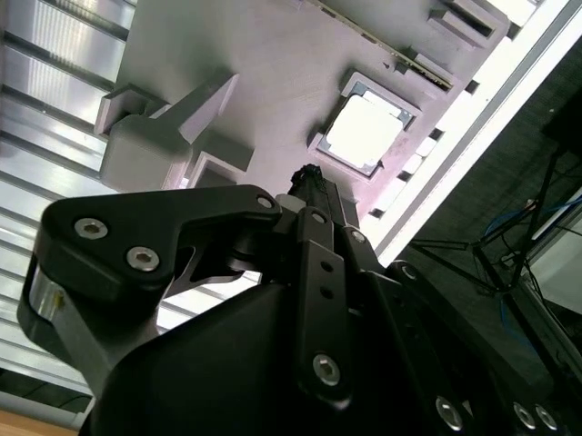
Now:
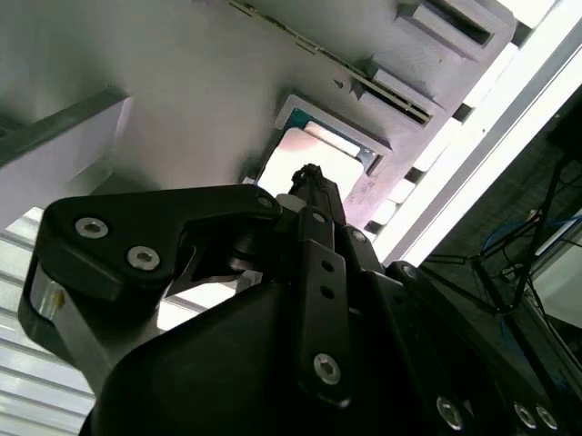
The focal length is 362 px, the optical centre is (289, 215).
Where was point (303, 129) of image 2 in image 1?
[362, 96]
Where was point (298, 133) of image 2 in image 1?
[358, 99]
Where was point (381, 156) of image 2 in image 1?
[415, 117]
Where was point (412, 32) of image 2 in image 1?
[439, 29]
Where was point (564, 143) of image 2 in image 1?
[558, 136]
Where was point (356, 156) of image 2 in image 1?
[397, 117]
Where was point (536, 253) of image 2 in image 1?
[532, 238]
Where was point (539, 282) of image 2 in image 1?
[536, 267]
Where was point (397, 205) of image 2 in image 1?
[423, 158]
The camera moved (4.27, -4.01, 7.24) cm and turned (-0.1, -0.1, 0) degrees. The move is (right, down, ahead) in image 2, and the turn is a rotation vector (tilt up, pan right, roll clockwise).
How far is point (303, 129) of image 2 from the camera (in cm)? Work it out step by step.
Same point in image 1: (362, 96)
Lens distortion: small
With the camera's turn undone = (362, 96) rotated by (0.1, 0.1, 0) degrees = (363, 95)
Disparity in x = 363 - 303 = 60 px
Pixels from centre = 363 - 289 = 74 px
Depth = (focal length · move right - pixels from centre · move ahead) / disparity = (362 · 4.27 - 74 · 7.24) / 60 = (1545.74 - 535.76) / 60 = 1009.98 / 60 = 16.8 cm
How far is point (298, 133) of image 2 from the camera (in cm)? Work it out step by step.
Same point in image 1: (358, 99)
Lens distortion: small
With the camera's turn undone = (358, 99) rotated by (0.1, 0.1, 0) degrees = (359, 98)
Disparity in x = 359 - 298 = 61 px
Pixels from centre = 359 - 289 = 70 px
Depth = (focal length · move right - pixels from centre · move ahead) / disparity = (362 · 4.27 - 70 · 7.24) / 61 = (1545.74 - 506.8) / 61 = 1038.94 / 61 = 17.0 cm
